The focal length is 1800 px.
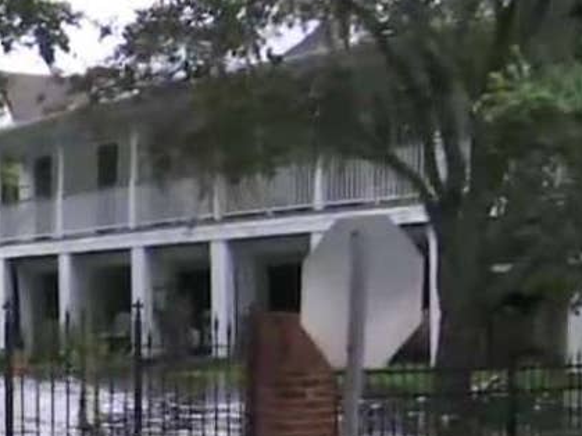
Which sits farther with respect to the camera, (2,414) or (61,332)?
(61,332)

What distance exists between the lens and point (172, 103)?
18851 mm

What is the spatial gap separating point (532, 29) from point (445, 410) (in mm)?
3543

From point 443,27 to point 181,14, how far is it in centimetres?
271

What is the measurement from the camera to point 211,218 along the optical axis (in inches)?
1253

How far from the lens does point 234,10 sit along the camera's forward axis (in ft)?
58.6

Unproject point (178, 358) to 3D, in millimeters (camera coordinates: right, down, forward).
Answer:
(-1058, 1325, 16872)

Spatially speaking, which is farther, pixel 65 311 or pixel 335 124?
pixel 65 311

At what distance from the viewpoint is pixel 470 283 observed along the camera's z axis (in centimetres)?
1807

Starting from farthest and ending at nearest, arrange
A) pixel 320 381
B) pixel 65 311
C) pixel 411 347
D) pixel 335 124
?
pixel 65 311 → pixel 411 347 → pixel 335 124 → pixel 320 381

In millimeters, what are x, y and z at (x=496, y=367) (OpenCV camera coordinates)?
(1970, 1431, 17206)

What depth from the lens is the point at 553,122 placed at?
15.3 m

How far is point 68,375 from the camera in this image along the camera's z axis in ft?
56.8

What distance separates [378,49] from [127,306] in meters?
22.3

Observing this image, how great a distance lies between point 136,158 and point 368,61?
19.1 feet

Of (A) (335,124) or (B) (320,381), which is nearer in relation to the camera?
(B) (320,381)

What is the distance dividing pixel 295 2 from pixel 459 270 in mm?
3136

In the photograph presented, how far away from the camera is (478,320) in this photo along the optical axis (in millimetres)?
18280

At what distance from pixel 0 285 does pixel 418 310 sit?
32.1 meters

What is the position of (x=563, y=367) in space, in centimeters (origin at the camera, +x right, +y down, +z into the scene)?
(267, 146, 1761)

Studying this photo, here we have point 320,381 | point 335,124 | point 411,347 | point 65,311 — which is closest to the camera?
point 320,381

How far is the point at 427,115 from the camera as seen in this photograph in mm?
17743

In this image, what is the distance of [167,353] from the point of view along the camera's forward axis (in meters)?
17.1
